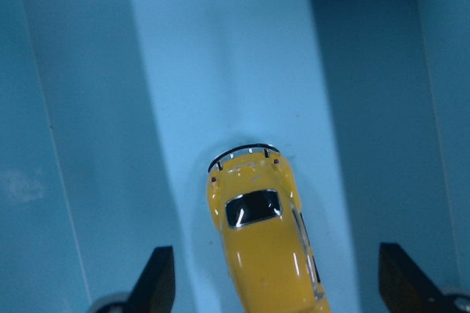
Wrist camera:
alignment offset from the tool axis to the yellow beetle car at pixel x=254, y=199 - Left 1 cm, up 2 cm.
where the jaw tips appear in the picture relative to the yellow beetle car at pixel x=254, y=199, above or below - Below.
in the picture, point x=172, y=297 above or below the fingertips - Below.
